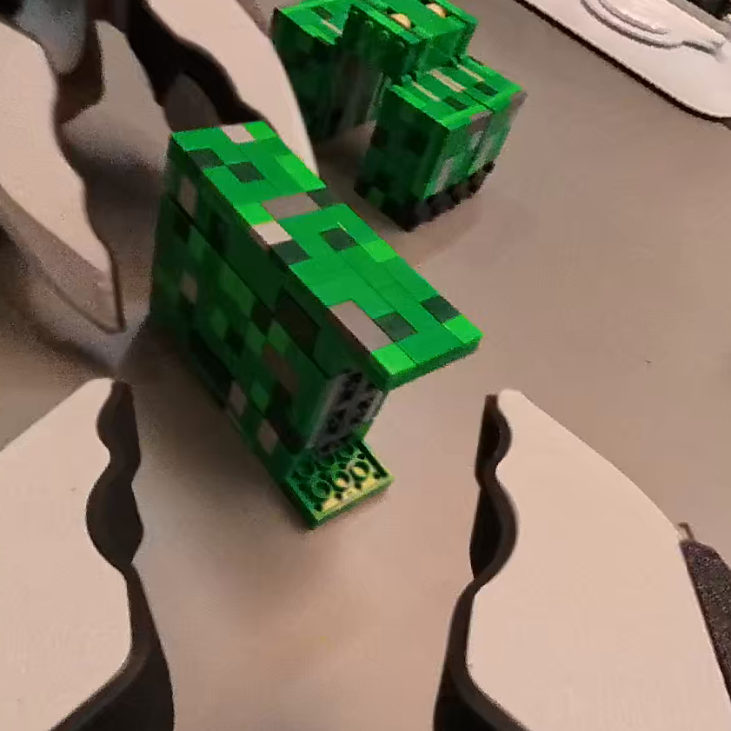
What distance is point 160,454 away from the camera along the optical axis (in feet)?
0.668

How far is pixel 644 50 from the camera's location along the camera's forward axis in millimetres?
556

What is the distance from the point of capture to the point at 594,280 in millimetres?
342

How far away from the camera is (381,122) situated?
305 millimetres

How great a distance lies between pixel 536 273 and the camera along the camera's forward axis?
33.1 cm

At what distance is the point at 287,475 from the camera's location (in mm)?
203

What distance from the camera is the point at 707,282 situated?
37.2 centimetres

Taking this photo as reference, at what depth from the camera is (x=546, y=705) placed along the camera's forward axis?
0.221 ft

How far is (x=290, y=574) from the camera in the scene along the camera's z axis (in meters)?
0.191
